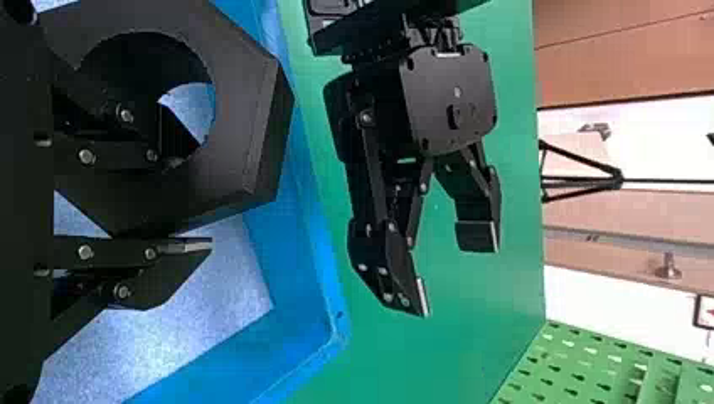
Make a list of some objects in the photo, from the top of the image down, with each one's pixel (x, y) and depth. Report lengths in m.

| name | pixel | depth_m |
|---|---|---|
| blue plastic bin | [303, 324] | 0.332 |
| green perforated panel | [563, 364] | 0.845 |

